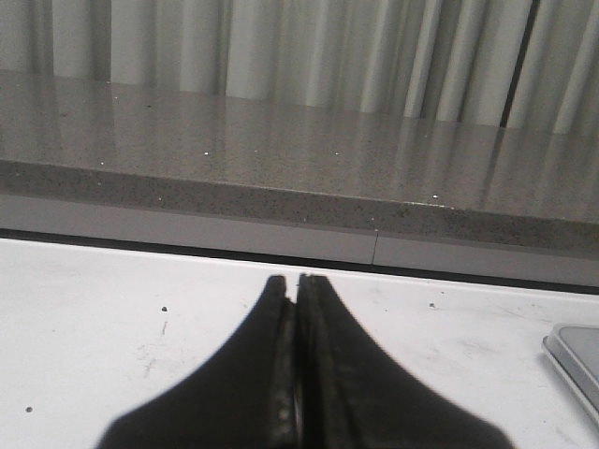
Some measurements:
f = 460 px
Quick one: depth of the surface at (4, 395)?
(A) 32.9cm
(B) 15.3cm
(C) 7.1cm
A

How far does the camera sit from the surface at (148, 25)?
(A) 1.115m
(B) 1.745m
A

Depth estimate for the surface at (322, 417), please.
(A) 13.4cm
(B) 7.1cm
B

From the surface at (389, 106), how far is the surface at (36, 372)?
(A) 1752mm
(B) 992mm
B

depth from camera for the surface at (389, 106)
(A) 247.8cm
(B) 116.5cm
B

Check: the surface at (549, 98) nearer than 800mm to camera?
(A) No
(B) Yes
A

